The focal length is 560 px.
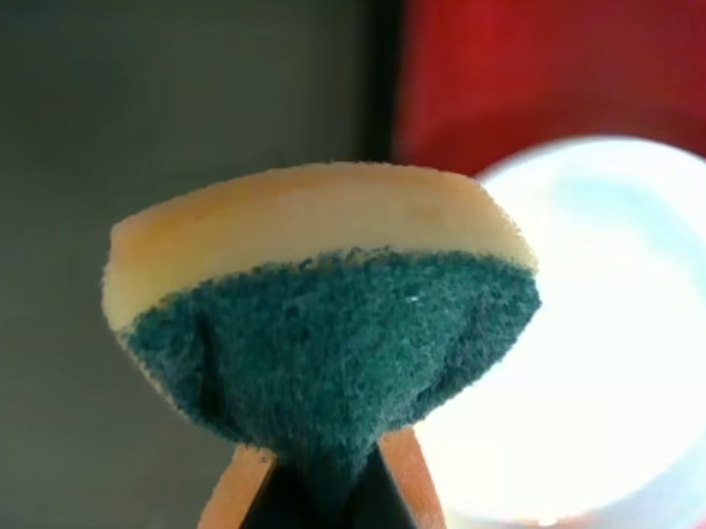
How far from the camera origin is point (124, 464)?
0.226 metres

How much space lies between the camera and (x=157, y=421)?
0.225 m

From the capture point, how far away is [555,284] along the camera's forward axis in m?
0.244

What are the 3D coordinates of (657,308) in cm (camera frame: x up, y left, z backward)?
(-2.0, -13.6, -25.3)

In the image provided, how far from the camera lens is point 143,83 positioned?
20.5cm

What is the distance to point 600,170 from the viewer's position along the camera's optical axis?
0.238 m

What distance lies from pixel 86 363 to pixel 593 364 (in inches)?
8.51

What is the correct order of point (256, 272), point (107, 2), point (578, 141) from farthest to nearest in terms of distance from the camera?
point (578, 141) → point (107, 2) → point (256, 272)

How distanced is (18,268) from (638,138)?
259mm

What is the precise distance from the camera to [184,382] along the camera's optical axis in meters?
0.073

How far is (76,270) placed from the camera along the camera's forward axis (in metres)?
0.211

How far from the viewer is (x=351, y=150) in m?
0.221

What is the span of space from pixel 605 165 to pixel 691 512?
167 mm

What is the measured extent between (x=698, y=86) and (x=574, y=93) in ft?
0.190

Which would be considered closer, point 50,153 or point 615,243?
point 50,153

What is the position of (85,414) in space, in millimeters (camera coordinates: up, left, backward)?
(-60, 108, -220)

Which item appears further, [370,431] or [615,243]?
[615,243]

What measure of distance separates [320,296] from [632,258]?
0.220 meters

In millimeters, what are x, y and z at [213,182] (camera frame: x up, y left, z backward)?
(32, 54, -214)

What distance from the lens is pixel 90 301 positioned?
214 mm

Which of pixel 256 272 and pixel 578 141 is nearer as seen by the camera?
pixel 256 272

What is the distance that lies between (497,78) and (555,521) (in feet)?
0.665

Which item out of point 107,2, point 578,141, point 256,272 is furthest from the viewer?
point 578,141
